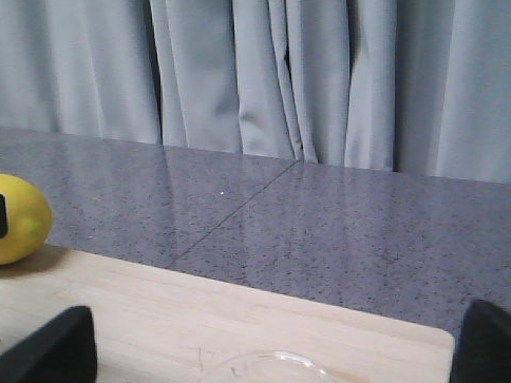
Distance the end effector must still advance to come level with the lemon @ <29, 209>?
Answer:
23.1 centimetres or so.
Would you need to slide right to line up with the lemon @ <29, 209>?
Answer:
no
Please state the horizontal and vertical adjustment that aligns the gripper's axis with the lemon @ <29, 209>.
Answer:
Go 17.0 centimetres left and 5.9 centimetres down.
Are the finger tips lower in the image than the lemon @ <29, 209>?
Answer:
Yes.
